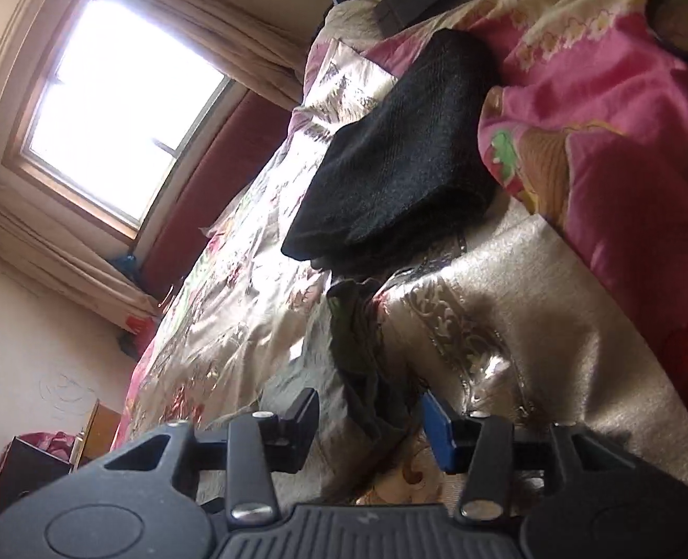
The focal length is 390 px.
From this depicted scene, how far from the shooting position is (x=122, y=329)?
2.749 m

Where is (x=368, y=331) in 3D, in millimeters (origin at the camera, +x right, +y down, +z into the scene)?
(13, 27, 204)

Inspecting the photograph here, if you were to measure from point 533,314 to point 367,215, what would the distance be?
0.210 metres

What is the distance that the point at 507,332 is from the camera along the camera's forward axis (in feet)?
0.381

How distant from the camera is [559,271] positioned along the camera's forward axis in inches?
4.08

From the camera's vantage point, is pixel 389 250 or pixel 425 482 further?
pixel 389 250

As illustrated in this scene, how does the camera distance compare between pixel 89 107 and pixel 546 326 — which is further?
pixel 89 107

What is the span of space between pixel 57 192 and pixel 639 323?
316.3 cm

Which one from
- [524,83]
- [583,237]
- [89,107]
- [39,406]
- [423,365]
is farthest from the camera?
[89,107]

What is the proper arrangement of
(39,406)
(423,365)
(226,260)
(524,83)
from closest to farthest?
(423,365) → (524,83) → (226,260) → (39,406)

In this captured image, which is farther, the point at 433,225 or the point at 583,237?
the point at 433,225

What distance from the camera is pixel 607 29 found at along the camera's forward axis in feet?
0.494

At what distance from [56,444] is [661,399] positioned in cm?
260.9

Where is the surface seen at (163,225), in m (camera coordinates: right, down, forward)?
(-1.251, -0.389, 2.485)

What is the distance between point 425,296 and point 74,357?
3010 millimetres

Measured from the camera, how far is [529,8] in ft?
0.759

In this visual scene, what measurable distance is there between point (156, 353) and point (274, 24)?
182.8 centimetres

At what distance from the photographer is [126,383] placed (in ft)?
8.360

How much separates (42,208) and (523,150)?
3.213 metres

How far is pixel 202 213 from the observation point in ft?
7.735

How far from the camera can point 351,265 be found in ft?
1.053

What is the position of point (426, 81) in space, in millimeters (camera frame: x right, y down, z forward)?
(70, -176, 310)

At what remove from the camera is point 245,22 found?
179.7cm
